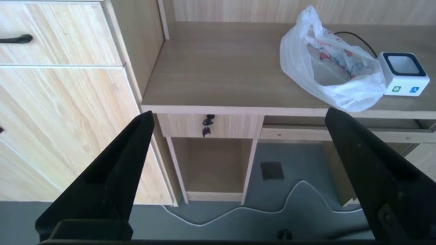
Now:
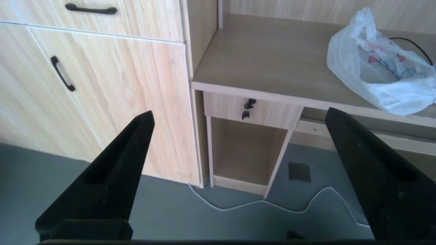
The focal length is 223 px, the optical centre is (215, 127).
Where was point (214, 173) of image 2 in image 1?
[187, 190]
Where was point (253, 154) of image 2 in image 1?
[224, 161]
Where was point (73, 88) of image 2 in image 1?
[1, 129]
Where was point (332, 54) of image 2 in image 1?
[284, 56]
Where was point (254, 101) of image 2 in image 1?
[213, 116]
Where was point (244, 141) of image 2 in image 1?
[213, 150]
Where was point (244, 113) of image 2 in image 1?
[204, 130]
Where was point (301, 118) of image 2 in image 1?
[264, 126]
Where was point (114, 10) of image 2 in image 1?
[29, 38]
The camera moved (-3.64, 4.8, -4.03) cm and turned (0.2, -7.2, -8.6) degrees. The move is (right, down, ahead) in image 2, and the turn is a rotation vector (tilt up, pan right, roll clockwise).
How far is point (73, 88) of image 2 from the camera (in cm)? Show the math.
In image 1: (1, 129)
Lens distortion: small
Corrected for the turn = (1, 129) rotated by (-0.2, 7.2, 8.6) degrees = (51, 103)
Shift in x = 51 − 73 = -22 px
Pixels from centre = 51 − 215 = -164 px
Depth = (focal length × move right − pixels from centre × move ahead) ÷ shift = (223 × (-3.64) − (-164) × (-4.03)) ÷ (-22) = (-811.72 − 660.92) ÷ (-22) = -1472.64 ÷ (-22) = 66.9 cm
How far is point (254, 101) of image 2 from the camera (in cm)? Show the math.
In image 1: (213, 116)
Lens distortion: small
Corrected for the turn = (213, 116) rotated by (-0.2, 7.2, 8.6) degrees = (243, 119)
Shift in y = 119 − 101 = 18 px
Pixels from centre = 119 − 127 = -8 px
Depth = (focal length × move down − pixels from centre × move ahead) ÷ shift = (223 × 4.8 − (-8) × (-4.03)) ÷ 18 = (1070.4 − 32.24) ÷ 18 = 1038.16 ÷ 18 = 57.7 cm
